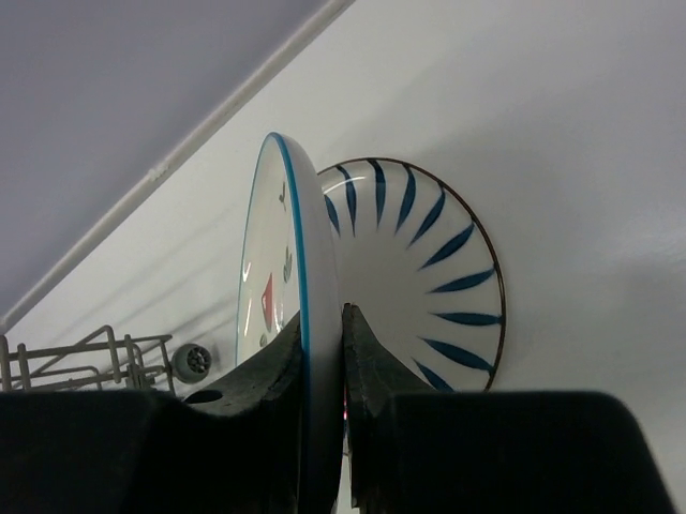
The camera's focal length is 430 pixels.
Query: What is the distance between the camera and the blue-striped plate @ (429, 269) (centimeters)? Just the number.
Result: 25.9
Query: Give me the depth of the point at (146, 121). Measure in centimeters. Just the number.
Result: 40.9
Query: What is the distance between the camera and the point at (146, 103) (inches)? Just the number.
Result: 15.2
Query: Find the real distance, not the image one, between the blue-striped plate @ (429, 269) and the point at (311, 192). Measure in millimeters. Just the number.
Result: 153
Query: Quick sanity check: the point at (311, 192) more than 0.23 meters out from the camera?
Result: no
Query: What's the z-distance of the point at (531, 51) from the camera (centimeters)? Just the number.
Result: 24.3
